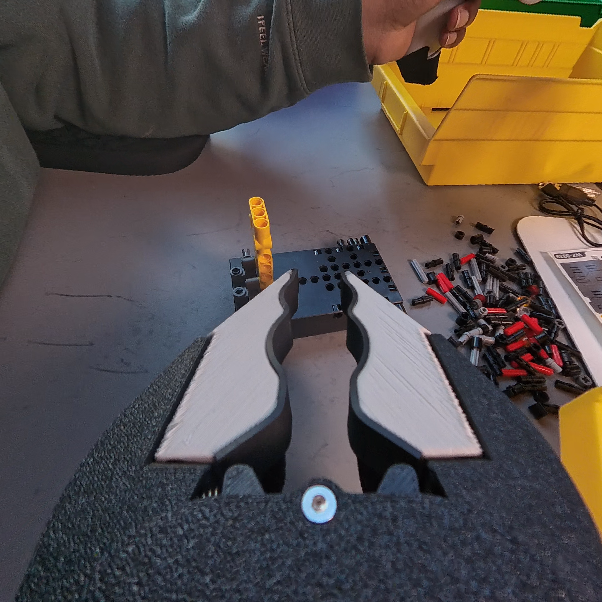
The distance between the lens and point 386,415 is 7.0 cm.
Between point 429,301 and point 527,42, the one that lies farther from the camera is point 527,42.
Of point 129,62 and point 138,320, the more distant from the viewpoint is point 129,62.
Out of point 323,187 and point 585,533, closest to the camera is point 585,533.
